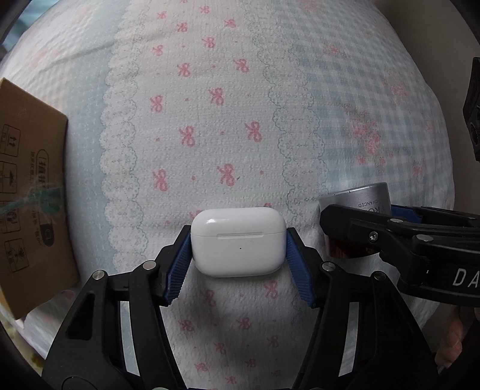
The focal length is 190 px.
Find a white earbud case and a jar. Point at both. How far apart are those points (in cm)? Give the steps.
White earbud case: pixel (238, 241), depth ≈ 9.7 cm
Jar: pixel (356, 197), depth ≈ 9.6 cm
Gap across the image ≈ 7.4 cm
Depth gap = 9.7 - 9.6 = 0.1 cm
Straight-line distance = √(gap across the image² + depth gap²) = √(7.4² + 0.1²) = 7.4 cm
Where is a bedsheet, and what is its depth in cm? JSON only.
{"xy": [225, 105], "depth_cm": 13.0}
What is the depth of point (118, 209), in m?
0.12
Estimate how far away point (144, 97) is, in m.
0.12
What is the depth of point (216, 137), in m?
0.13
